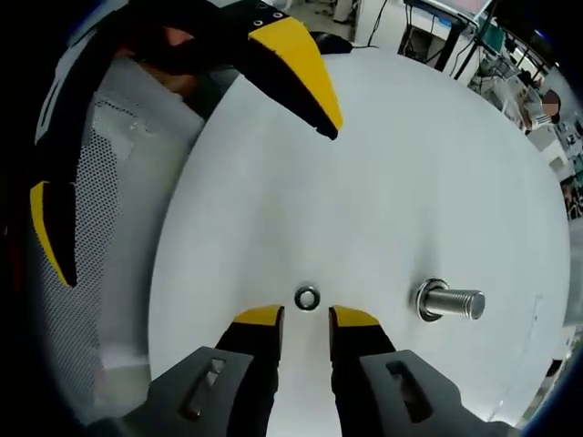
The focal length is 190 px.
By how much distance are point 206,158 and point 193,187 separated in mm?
33

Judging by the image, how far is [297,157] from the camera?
0.553 feet

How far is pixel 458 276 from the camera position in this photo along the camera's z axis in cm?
13.3

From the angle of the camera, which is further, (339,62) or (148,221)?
(339,62)

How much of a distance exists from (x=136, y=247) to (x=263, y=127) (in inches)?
7.10

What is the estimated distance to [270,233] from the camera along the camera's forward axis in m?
0.15

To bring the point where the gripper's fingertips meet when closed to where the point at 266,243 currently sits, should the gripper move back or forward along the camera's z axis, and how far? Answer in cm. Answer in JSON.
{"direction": "forward", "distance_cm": 2.4}

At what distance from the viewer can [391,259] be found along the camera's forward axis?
0.14 m

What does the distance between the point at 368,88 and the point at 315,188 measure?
0.17 meters

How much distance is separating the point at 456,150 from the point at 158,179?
346 mm

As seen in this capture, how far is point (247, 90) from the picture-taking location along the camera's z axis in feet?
0.66

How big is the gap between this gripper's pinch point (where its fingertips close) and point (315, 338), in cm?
2.8

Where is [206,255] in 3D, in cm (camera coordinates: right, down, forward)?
(-7.7, 2.7, 14.8)

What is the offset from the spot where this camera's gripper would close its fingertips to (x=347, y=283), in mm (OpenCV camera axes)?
(33, -16, 13)

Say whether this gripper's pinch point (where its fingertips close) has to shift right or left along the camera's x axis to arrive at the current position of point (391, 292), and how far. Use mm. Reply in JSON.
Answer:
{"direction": "right", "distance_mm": 70}

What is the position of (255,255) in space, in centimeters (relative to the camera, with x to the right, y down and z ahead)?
(-3.3, 2.5, 14.7)

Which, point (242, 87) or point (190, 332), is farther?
point (242, 87)

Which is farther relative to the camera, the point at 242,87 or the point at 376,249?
the point at 242,87

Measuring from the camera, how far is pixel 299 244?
0.15 m

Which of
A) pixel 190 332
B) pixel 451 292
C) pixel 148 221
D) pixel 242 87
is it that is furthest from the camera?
pixel 242 87

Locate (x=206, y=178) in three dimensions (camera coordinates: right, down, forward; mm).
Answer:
(-88, -42, 168)

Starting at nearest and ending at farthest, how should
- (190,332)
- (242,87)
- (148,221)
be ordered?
1. (190,332)
2. (148,221)
3. (242,87)

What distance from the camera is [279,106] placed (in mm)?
189

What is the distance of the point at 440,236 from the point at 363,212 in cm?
8.1

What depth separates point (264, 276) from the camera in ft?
0.47

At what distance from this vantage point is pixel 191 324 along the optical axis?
133 mm

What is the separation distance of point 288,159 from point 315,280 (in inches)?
4.19
